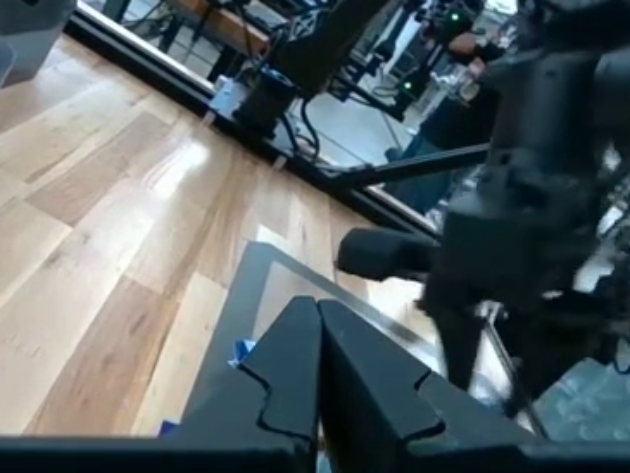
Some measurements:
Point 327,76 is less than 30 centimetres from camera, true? nope
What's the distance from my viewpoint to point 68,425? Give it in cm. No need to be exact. about 26 centimetres
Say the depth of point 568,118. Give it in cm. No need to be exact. about 29 centimetres
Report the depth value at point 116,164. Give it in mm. about 503 millimetres
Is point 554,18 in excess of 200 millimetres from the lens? yep
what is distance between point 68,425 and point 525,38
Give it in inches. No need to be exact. about 13 inches
